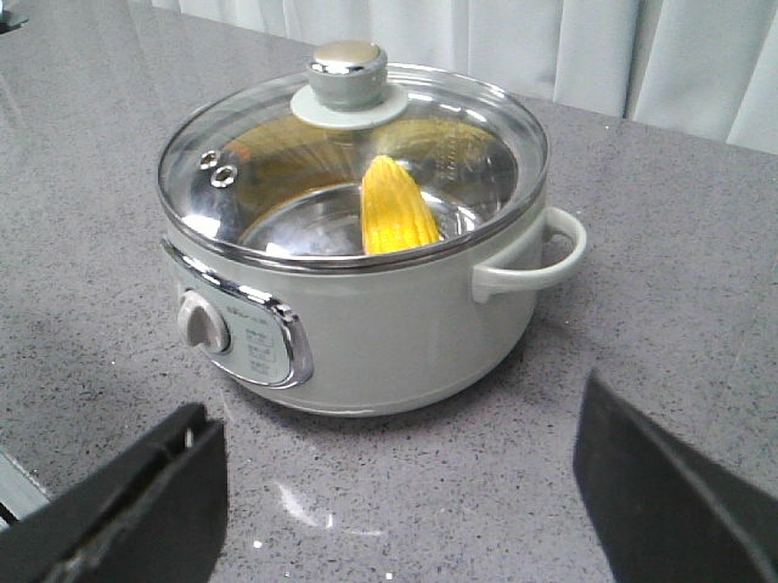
What's the pot's width in meters?
Approximately 0.241 metres.
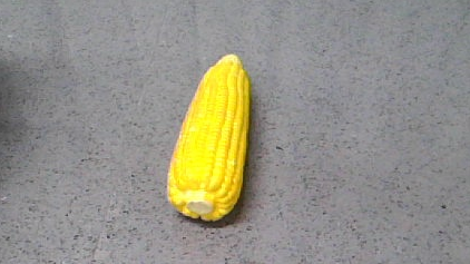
What's the corn's width in meters?
Approximately 0.048 metres.
